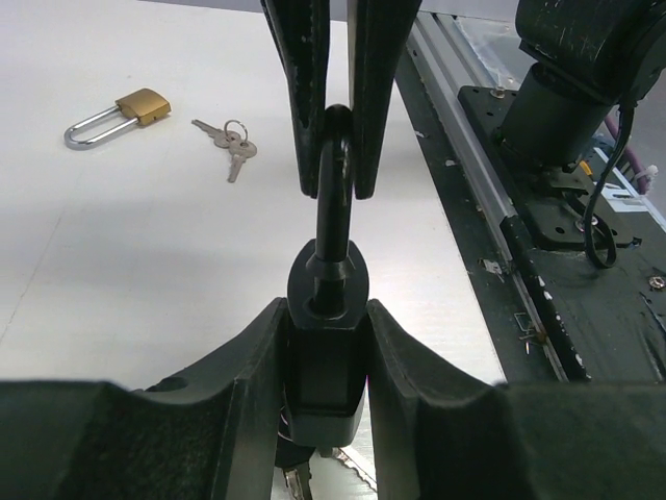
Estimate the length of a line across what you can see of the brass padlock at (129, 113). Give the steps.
Real size ≈ 7.3 cm
Edges: (66, 142), (164, 98)
Size in the image = √((164 - 66)² + (142 - 98)²) = 107 px
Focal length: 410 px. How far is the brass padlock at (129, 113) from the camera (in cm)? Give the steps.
Depth = focal length × real size / size in the image = 410 × 7.3 / 107 = 28.0 cm
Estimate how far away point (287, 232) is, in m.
0.247
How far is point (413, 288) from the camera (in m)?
0.233
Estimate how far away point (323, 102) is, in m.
0.094
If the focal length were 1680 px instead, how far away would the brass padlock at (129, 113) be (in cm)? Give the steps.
Depth = focal length × real size / size in the image = 1680 × 7.3 / 107 = 114.6 cm
